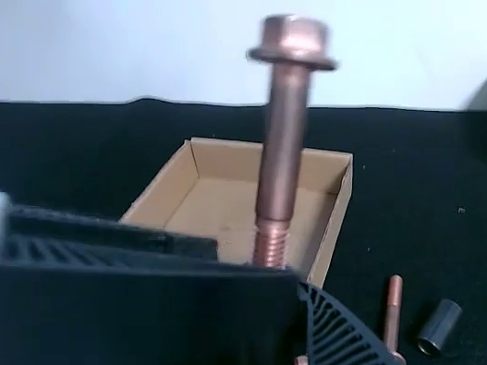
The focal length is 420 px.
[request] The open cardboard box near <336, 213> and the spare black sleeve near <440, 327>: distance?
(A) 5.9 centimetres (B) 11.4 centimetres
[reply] B
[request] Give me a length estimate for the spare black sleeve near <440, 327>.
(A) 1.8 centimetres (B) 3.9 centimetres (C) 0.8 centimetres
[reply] B
